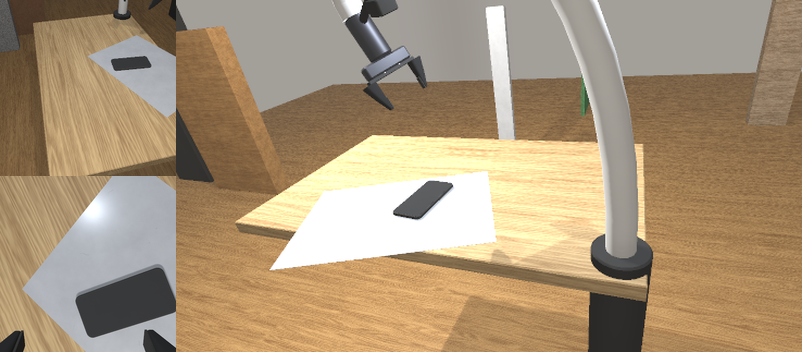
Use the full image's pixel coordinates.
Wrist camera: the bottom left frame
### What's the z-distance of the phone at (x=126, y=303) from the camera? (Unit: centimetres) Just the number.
36.0

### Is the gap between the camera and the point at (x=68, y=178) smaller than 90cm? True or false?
true

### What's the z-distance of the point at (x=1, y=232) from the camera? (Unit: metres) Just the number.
0.418

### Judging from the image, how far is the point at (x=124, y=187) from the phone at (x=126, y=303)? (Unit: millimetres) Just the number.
178

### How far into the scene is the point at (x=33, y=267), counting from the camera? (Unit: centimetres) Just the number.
40.4

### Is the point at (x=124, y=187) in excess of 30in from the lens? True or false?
false

